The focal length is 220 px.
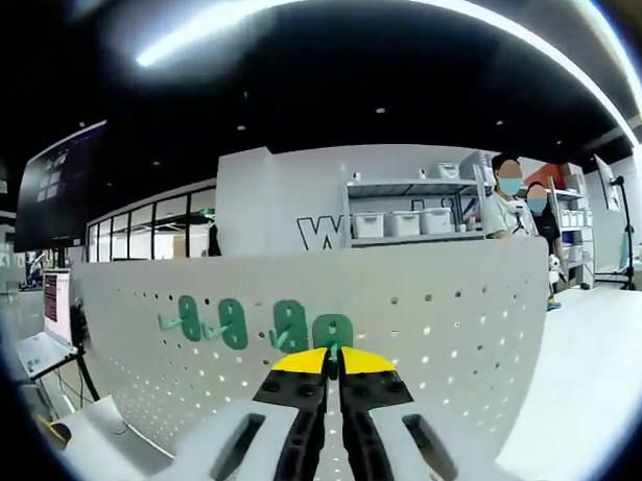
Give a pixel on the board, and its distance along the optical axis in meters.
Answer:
(453, 322), 0.139 meters

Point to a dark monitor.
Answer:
(62, 187)

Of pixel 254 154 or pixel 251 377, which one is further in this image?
pixel 254 154

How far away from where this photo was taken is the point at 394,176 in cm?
257.3

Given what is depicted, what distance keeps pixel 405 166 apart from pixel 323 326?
2.833 m

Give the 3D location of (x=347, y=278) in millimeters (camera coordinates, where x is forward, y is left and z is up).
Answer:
(153, -18, -26)

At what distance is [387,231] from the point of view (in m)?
2.136

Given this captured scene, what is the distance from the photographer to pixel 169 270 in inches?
7.00

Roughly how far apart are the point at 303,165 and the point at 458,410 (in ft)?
9.388

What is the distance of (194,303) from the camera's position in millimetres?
171

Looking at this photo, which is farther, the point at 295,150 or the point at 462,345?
the point at 295,150

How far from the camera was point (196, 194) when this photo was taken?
3528 millimetres

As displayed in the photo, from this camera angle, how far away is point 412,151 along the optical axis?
8.474 feet

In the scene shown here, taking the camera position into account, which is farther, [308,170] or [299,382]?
[308,170]

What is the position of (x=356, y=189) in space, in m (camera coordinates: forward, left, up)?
(2.206, -0.362, 0.526)

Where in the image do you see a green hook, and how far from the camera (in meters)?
(331,331), 0.152 meters

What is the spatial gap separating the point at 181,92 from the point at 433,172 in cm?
290.8

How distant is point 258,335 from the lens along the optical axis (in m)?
0.160

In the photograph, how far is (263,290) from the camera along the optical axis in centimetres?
16.1

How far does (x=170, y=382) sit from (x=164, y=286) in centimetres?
12.3
